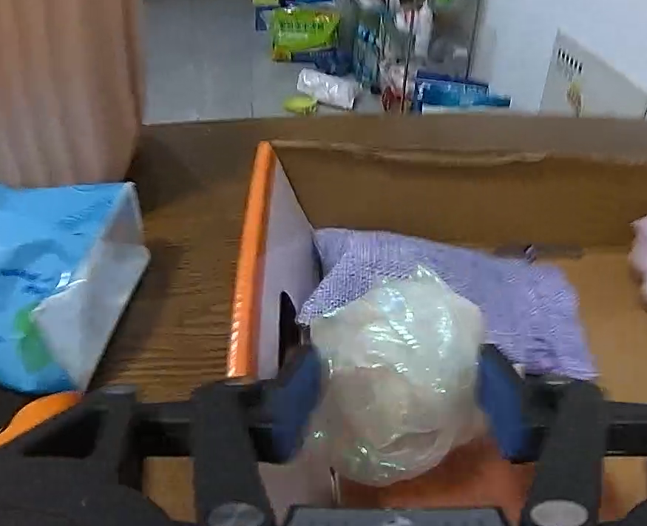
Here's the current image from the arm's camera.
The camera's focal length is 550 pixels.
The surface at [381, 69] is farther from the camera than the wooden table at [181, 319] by 186.5 cm.
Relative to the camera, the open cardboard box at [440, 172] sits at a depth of 27.0 cm.
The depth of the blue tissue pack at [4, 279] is 21.3 cm.
